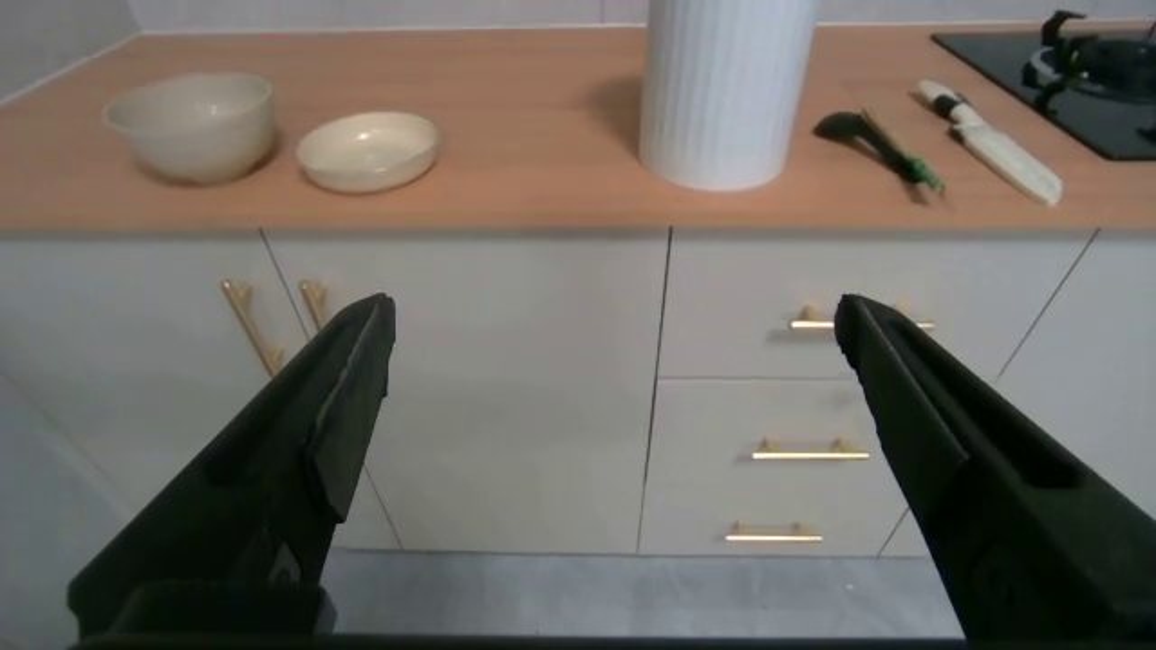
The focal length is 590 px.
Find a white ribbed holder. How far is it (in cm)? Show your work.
Pixel: (727, 82)
Endpoints: (644, 85), (799, 98)
Span in the image = sqrt((799 - 644)^2 + (98 - 85)^2) = 156 px
Real span ≈ 12.6 cm
Distance = focal length * real span / span in the image = 590 * 12.6 / 156 = 47.7 cm
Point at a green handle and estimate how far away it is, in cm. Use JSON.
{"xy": [920, 172], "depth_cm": 51.3}
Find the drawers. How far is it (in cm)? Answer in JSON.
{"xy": [815, 390], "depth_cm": 66.5}
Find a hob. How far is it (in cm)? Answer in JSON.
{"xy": [1084, 53], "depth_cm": 70.1}
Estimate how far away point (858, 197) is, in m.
0.51
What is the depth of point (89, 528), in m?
0.88
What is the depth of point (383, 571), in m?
1.04
